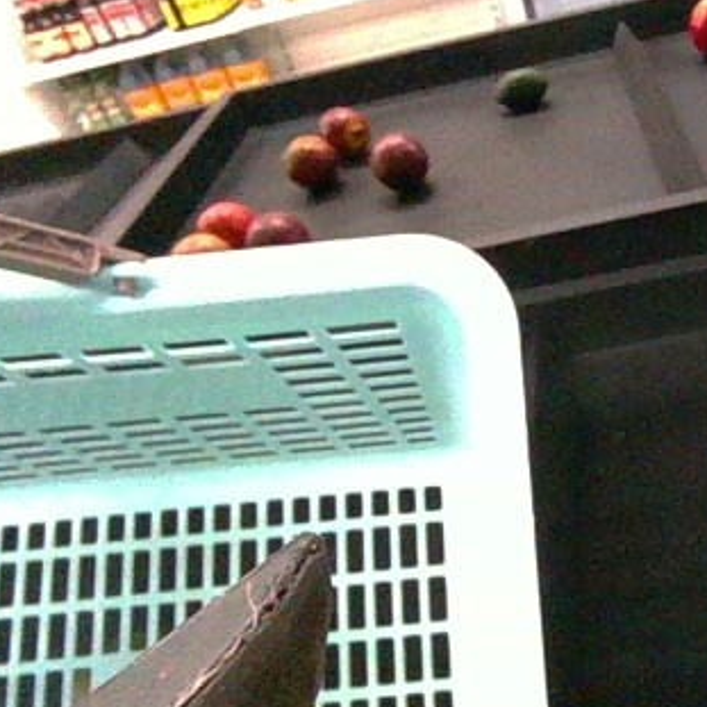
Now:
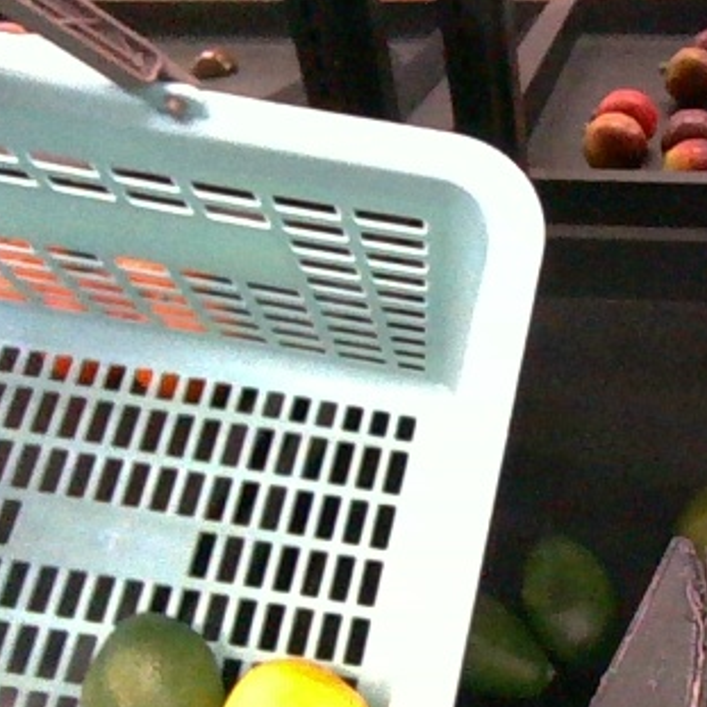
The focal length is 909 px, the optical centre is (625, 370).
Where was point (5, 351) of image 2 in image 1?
[31, 529]
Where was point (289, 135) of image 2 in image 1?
[242, 281]
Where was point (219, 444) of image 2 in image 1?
[260, 562]
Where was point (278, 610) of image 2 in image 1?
[361, 705]
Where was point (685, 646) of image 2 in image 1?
on the gripper
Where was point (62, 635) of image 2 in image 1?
out of view
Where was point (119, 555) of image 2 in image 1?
hidden
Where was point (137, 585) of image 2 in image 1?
out of view
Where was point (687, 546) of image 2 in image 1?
on the gripper
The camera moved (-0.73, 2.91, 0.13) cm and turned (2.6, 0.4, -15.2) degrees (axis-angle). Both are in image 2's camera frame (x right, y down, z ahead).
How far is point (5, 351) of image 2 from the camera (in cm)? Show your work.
Same point in image 1: (31, 529)
Lens distortion: too large to triangulate
Depth ≈ 46.9 cm
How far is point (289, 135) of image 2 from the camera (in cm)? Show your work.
Same point in image 1: (242, 281)
Lens distortion: small
Corrected for the turn = (242, 281) rotated by (-2.6, -0.4, 15.2) degrees = (268, 224)
Shift in y = 224 − 135 = 89 px
Pixels from centre = 224 − 370 = -146 px
Depth = (focal length × move down − pixels from centre × move ahead) / shift = (909 × 2.91 − (-146) × 0.13) / 89 = (2645.19 − (-18.98)) / 89 = 2664.17 / 89 = 29.9 cm
